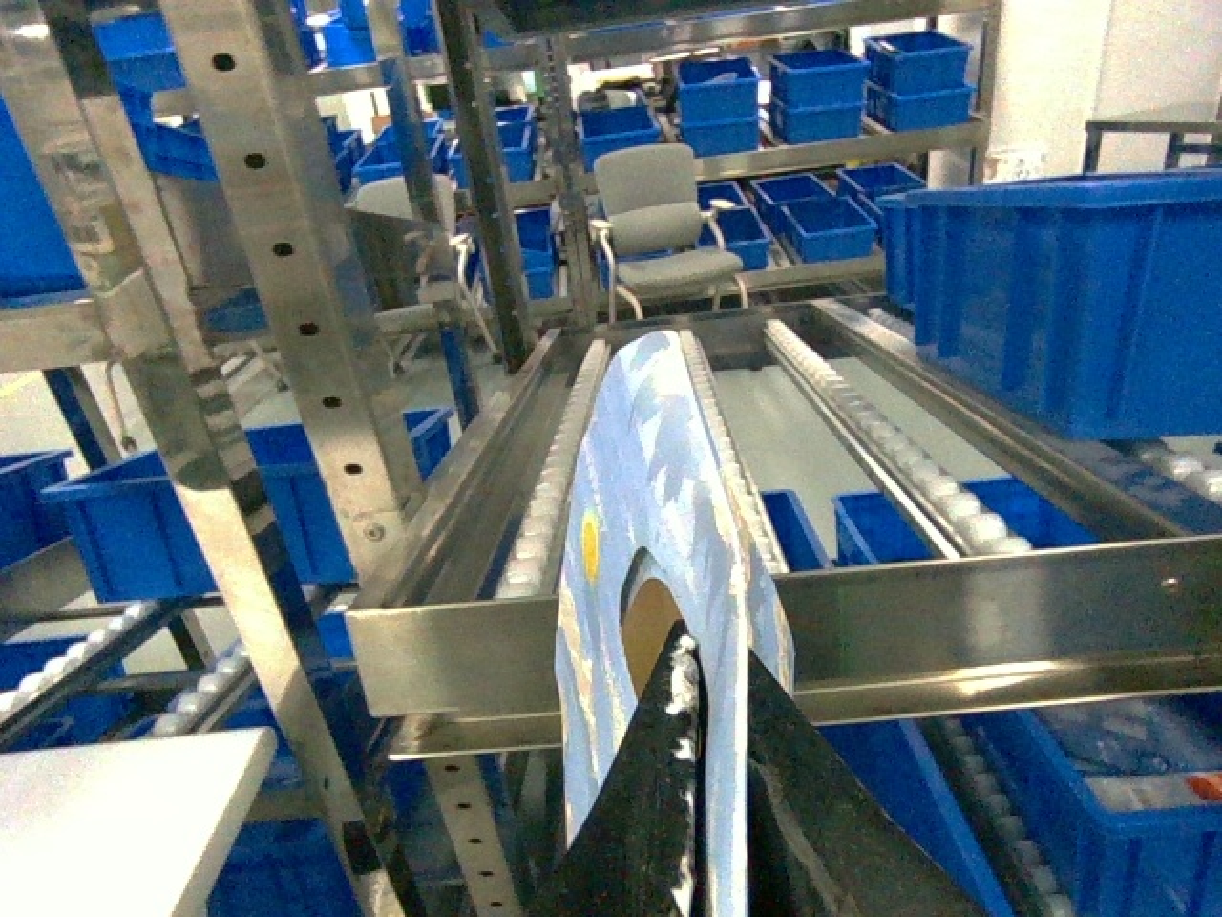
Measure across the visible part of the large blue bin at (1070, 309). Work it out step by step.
True size ≈ 18.2 cm
Opposite edges: (1063, 179), (1078, 437)
Size in the image = √((1078 - 1063)² + (437 - 179)²) = 258 px
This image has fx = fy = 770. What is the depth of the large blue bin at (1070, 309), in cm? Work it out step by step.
Depth = focal length · true size / size in the image = 770 · 18.2 / 258 = 54.3 cm
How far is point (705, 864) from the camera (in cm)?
6.7
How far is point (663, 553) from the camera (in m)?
0.113
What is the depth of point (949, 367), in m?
0.791
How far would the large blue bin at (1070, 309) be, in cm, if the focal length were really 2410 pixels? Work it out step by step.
Depth = focal length · true size / size in the image = 2410 · 18.2 / 258 = 170.0 cm
